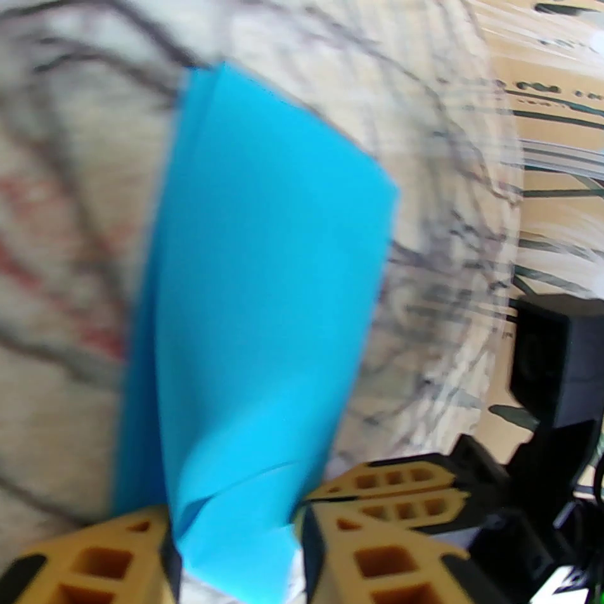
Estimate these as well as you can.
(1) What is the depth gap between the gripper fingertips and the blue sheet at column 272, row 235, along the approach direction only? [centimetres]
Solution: 3.8 centimetres
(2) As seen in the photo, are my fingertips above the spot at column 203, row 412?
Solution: no
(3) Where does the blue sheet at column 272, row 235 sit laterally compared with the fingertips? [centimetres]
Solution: right by 1.4 centimetres
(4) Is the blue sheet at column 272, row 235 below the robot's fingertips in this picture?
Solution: no
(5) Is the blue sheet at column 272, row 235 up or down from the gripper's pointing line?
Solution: up
